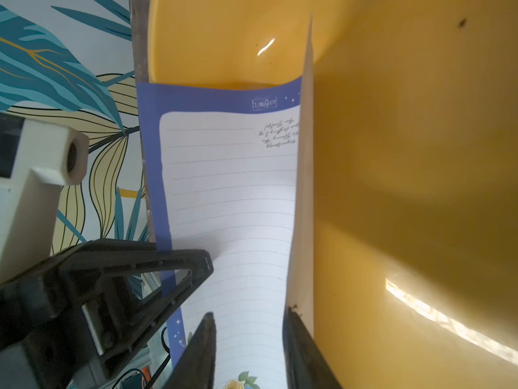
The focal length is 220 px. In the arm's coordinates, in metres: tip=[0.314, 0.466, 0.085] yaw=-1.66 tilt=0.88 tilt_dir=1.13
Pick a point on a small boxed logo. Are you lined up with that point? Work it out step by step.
Small boxed logo: pixel (265, 103)
Where the gripper would land if it went straight down: (329, 272)
Gap right in the image ≈ -0.048 m
Gap up in the image ≈ 0.095 m
Image right, in the arm's axes = (cos(yaw), sin(yaw)) = (cos(-1.66), sin(-1.66)) = (-0.089, -0.996)
Image up, in the arm's axes = (-sin(yaw), cos(yaw)) = (0.996, -0.089)
Move = gap right × image right + gap up × image up = -0.048 × (-0.089, -0.996) + 0.095 × (0.996, -0.089) = (0.099, 0.039) m
New position = tip + move = (0.314, 0.466) + (0.099, 0.039) = (0.413, 0.505) m
Length of the move = √(0.099² + 0.039²) = 0.106 m
Lined up (within 0.02 m)? 0.106 ≥ 0.02, so no
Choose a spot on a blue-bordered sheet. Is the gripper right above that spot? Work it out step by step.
Blue-bordered sheet: pixel (228, 206)
Where the gripper would land if it went straight down: (329, 272)
Gap right in the image ≈ -0.063 m
Gap up in the image ≈ 0.032 m
Image right, in the arm's axes = (cos(yaw), sin(yaw)) = (cos(-1.66), sin(-1.66)) = (-0.089, -0.996)
Image up, in the arm's axes = (-sin(yaw), cos(yaw)) = (0.996, -0.089)
Move = gap right × image right + gap up × image up = -0.063 × (-0.089, -0.996) + 0.032 × (0.996, -0.089) = (0.037, 0.060) m
New position = tip + move = (0.314, 0.466) + (0.037, 0.060) = (0.351, 0.526) m
Length of the move = √(0.037² + 0.060²) = 0.070 m
Lined up (within 0.02 m)? 0.070 ≥ 0.02, so no
